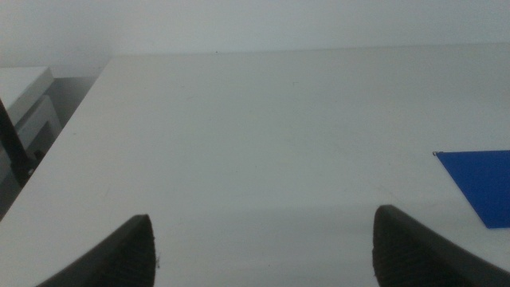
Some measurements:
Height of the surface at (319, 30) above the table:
0.035 m.
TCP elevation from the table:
0.132 m.
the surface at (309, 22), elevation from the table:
0.049 m.
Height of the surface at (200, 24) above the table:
0.051 m.
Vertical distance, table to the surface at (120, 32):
0.042 m.
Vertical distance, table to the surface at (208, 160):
0.000 m.
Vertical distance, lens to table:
0.225 m.
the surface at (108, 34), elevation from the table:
0.039 m.
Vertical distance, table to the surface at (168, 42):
0.022 m.
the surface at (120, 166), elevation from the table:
0.000 m.
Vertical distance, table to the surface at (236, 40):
0.023 m.
